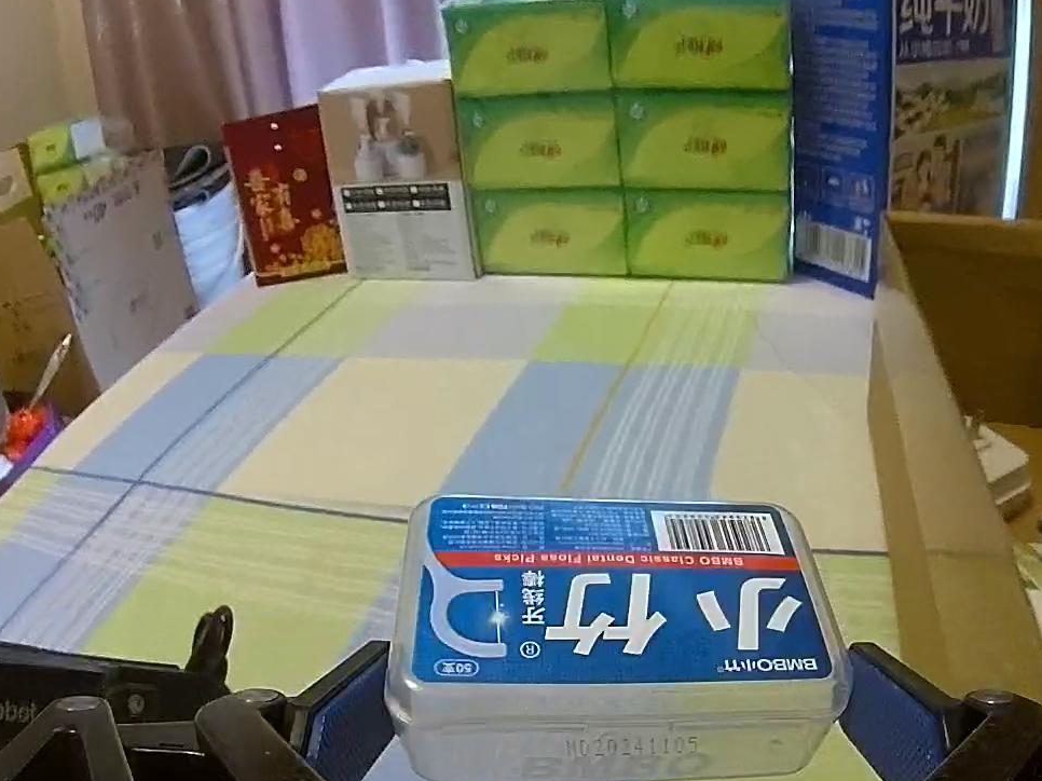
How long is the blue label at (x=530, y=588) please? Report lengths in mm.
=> Approximately 67 millimetres.
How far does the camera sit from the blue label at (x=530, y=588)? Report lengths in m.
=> Approximately 0.132 metres.
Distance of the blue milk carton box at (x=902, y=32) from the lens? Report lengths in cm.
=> Approximately 49.3 centimetres.
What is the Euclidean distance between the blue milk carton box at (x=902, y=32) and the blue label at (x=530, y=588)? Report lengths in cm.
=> Approximately 53.2 centimetres.
